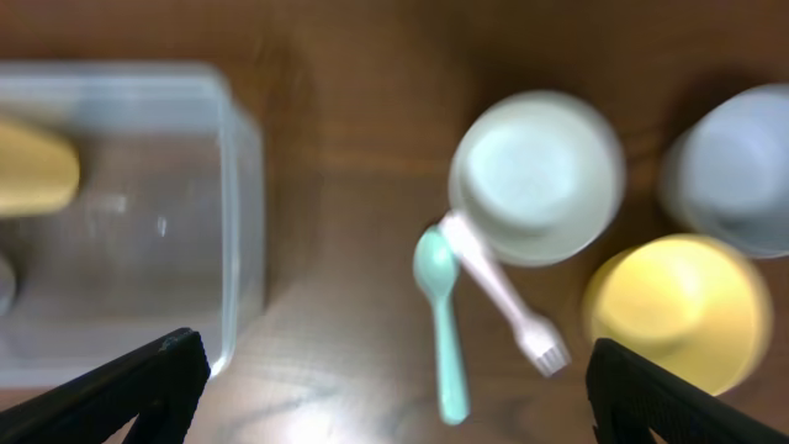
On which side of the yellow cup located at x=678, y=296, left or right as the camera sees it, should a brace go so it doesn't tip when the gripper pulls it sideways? left
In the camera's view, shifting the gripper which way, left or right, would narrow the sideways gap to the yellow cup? right
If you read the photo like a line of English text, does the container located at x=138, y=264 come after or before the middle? before
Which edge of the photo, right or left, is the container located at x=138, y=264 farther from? right
